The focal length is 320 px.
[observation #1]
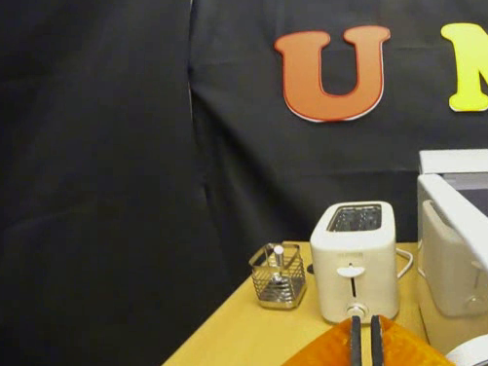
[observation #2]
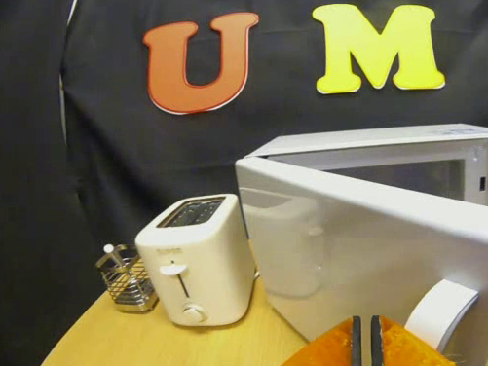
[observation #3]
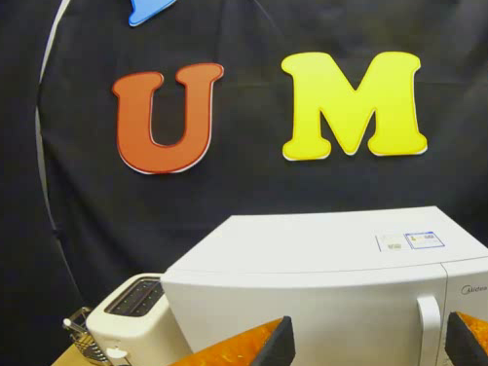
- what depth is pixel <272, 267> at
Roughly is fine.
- It's about 328 millimetres away.
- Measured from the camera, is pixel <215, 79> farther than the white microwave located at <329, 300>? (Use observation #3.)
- yes
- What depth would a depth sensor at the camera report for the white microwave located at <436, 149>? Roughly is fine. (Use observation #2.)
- I'd estimate 311 millimetres.
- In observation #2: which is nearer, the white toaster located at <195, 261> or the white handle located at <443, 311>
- The white handle is closer to the camera.
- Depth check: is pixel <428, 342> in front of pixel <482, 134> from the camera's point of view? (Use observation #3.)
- yes
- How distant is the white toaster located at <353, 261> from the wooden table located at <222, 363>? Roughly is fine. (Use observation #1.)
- Estimated: 246 millimetres.
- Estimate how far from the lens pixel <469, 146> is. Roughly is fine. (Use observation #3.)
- I'd say 584 millimetres.
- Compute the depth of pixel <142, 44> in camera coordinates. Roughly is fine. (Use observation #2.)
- Its depth is about 731 millimetres.
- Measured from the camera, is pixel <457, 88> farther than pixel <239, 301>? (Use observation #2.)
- yes
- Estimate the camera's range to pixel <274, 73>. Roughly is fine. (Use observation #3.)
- Roughly 677 millimetres.
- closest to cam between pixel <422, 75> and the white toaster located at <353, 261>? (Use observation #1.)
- The white toaster located at <353, 261>, I think.
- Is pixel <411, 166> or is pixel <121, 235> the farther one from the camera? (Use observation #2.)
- I think pixel <121, 235>.
